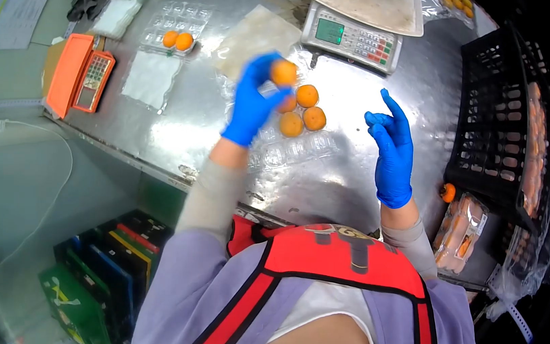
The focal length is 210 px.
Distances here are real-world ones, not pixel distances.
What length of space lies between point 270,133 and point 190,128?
203 mm

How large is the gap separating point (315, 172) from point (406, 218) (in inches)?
9.53

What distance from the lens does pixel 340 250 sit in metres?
0.246

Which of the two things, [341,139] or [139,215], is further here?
[139,215]

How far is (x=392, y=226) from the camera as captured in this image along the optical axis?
0.296 m

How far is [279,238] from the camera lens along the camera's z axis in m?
0.275

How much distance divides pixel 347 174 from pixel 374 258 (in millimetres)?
268

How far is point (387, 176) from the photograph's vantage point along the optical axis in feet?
0.874

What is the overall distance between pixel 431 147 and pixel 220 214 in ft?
1.740

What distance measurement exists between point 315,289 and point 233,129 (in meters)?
0.253

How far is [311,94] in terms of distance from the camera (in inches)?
16.52

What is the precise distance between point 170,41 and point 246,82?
13.74 inches

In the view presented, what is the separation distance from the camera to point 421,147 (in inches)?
16.93

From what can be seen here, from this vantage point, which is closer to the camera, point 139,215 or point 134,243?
point 134,243

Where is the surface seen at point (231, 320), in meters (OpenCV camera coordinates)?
(-0.038, 0.141, 0.159)

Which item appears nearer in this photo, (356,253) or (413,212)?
(356,253)

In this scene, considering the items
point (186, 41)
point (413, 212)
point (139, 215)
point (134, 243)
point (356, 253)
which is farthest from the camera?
point (139, 215)

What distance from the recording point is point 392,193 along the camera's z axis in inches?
10.62

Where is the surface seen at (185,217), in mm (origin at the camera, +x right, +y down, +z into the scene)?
(-155, 79, 333)

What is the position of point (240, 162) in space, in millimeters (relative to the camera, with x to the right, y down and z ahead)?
(-55, -15, 327)

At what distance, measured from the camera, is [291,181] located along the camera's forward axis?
48.5cm

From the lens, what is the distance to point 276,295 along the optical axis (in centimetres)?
18.9

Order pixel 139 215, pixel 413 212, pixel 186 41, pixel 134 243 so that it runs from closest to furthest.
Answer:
pixel 413 212, pixel 186 41, pixel 134 243, pixel 139 215
